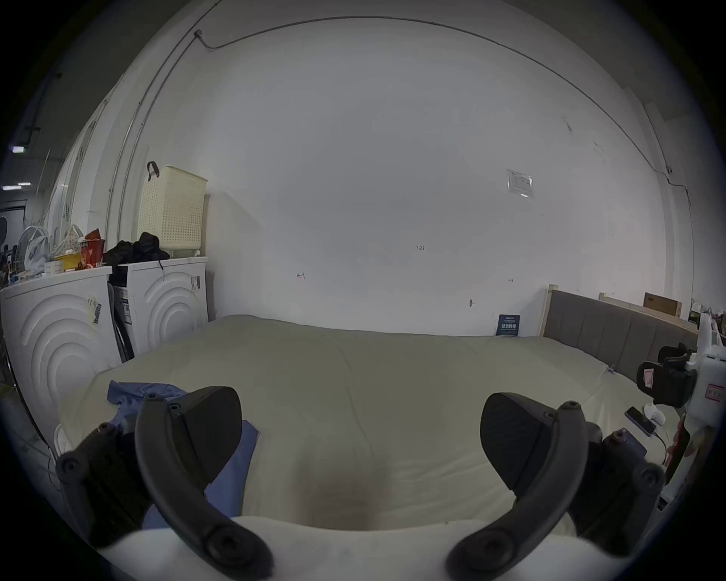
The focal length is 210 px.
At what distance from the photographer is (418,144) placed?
1.028m

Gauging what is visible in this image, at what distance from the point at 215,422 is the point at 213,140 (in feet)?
5.962

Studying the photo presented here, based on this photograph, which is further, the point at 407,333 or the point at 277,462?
the point at 407,333

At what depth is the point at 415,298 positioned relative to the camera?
1155 millimetres

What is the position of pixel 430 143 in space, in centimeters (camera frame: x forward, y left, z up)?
(102.3, -39.2, 86.4)

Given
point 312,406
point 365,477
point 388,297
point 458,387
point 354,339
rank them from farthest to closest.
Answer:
point 388,297
point 354,339
point 458,387
point 312,406
point 365,477

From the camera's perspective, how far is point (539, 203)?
1.036m

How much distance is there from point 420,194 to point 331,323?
0.871m

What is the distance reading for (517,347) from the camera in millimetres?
903

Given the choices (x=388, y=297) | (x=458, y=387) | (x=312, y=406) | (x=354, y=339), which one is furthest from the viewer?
(x=388, y=297)

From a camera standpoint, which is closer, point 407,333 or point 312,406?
point 312,406

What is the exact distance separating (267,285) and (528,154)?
1.936m

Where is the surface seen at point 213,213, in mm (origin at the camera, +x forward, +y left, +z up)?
(1120, 975, 511)

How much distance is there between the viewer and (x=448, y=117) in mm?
983

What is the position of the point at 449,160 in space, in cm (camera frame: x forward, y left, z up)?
(103.5, -49.9, 75.8)

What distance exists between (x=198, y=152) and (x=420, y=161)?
156.9cm

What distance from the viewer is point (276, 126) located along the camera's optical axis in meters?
1.027

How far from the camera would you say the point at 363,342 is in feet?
3.145

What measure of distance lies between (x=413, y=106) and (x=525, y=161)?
825mm

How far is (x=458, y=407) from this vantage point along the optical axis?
0.496 meters

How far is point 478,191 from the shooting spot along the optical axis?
1054 mm

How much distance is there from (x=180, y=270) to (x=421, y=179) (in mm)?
1378

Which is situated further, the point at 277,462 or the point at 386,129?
the point at 386,129
